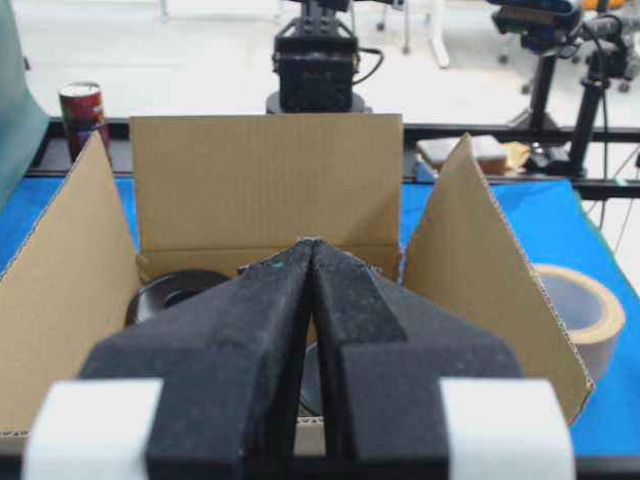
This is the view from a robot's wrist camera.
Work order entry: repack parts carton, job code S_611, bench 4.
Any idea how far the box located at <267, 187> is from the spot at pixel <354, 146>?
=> 6.7 centimetres
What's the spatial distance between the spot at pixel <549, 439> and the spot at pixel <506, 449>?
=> 0.4 centimetres
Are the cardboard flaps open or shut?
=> The cardboard flaps are open.
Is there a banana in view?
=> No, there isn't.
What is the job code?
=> The job code is S_611.
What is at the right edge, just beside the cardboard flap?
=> It is a roll of tan tape.
